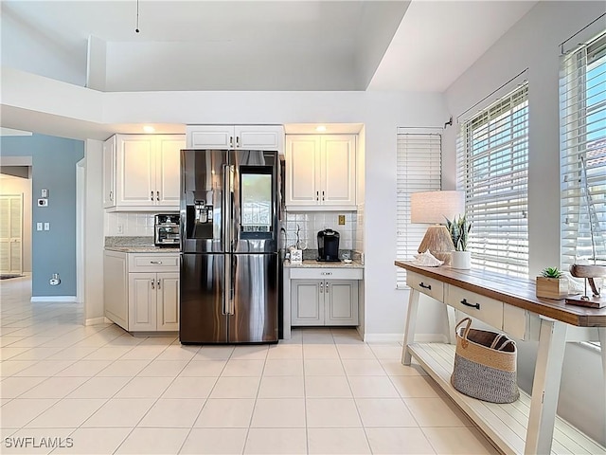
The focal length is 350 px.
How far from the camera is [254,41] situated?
4105 mm

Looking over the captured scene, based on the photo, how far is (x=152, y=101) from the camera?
3.45 metres

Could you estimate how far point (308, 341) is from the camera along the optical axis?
3.46 metres

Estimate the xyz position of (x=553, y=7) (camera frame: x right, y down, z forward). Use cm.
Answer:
(141, -124, 196)

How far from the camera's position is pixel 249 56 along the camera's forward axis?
165 inches

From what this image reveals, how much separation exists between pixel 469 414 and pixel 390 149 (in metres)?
2.37

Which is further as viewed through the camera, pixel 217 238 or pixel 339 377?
pixel 217 238

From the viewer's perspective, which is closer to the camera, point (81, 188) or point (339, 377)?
point (339, 377)

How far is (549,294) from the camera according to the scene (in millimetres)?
1442

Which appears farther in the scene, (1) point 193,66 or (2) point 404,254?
(1) point 193,66

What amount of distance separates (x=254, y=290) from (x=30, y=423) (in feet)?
5.78

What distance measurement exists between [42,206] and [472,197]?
5.94 m

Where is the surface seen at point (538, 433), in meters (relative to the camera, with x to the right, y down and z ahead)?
(0.94, 0.82, 1.38)

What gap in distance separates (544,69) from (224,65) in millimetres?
3376

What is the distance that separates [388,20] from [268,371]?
9.20ft

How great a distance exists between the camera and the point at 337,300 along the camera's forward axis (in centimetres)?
380

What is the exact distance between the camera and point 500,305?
1.64 metres

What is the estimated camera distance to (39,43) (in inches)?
163

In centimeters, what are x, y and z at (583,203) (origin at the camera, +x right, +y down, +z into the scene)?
(142, -12, 176)

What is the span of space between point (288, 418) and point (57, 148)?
5.52m

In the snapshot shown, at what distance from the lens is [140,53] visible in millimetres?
4152

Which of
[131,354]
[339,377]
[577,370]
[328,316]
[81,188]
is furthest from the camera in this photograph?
[81,188]

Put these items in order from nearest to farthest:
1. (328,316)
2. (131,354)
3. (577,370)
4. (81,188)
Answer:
(577,370) < (131,354) < (328,316) < (81,188)
